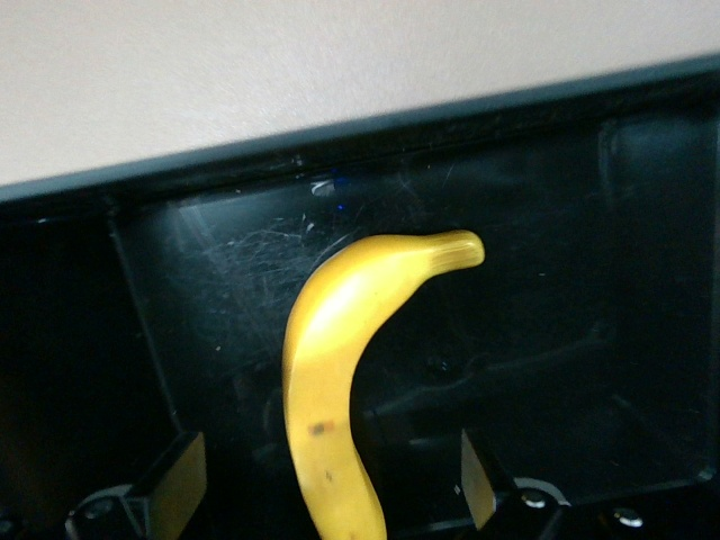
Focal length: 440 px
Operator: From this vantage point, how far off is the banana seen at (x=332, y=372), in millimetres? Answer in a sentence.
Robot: The distance from the camera to the banana seen at (x=332, y=372) is 192 millimetres.
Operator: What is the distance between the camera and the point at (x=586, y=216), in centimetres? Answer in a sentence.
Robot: The depth of the point at (x=586, y=216) is 21.9 centimetres.
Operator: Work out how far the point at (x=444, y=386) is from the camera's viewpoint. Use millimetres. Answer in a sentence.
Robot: The distance from the camera to the point at (x=444, y=386) is 240 millimetres.
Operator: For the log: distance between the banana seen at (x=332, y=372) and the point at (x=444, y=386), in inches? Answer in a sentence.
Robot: Taking depth into account, the banana seen at (x=332, y=372) and the point at (x=444, y=386) are 3.1 inches apart.
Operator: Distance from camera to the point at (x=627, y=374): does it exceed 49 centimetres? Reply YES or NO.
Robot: NO
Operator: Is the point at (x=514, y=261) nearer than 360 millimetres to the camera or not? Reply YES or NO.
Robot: YES
